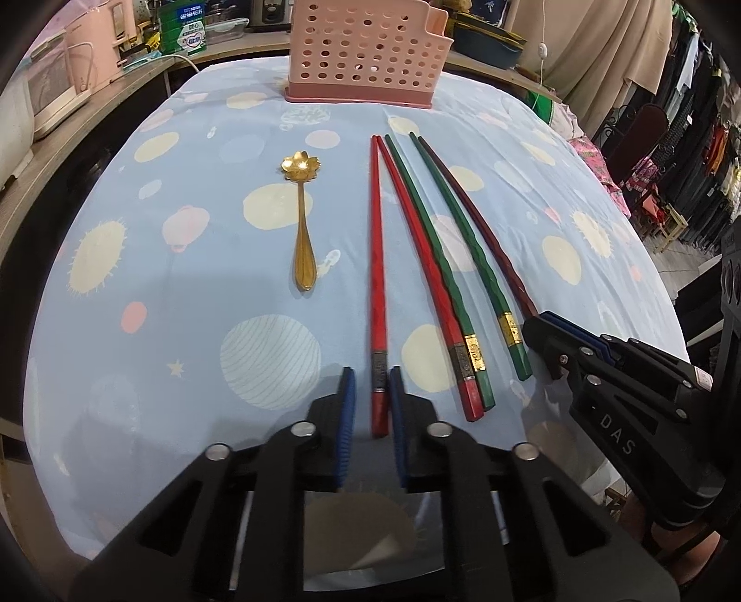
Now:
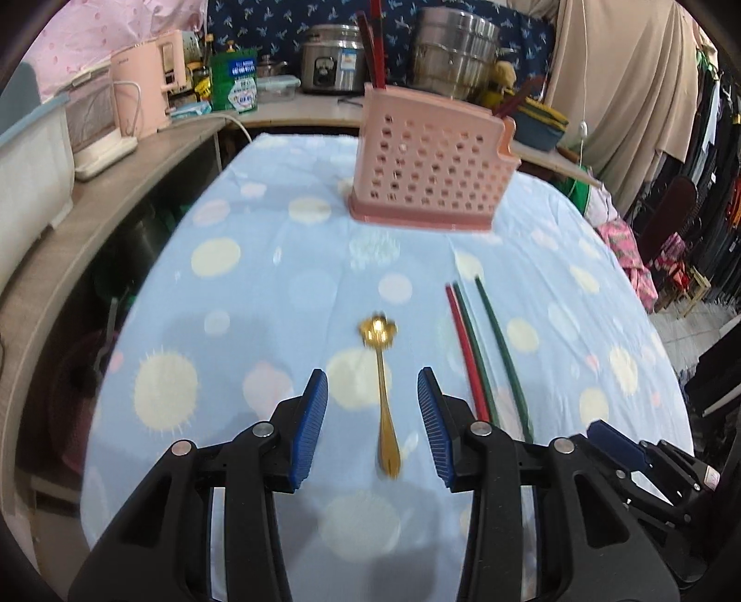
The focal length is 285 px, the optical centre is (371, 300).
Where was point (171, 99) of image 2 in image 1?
[123, 55]
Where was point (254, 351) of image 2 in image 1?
[178, 200]
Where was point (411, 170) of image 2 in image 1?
[339, 50]
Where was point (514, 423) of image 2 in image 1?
[460, 247]
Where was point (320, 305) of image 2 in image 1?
[246, 157]
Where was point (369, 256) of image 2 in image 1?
[299, 121]
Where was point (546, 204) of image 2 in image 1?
[497, 101]
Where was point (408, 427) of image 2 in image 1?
[329, 246]
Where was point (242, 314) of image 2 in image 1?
[173, 176]
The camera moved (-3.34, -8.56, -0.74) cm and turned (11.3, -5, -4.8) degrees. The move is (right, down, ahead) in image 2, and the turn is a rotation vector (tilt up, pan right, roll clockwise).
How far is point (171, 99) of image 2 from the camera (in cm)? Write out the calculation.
Same point in image 1: (123, 55)
Lens distortion: too large to triangulate
Depth ≈ 52.7 cm
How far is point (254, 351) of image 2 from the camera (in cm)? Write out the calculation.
Same point in image 1: (178, 200)
Lens distortion: too large to triangulate
Depth ≈ 19.2 cm
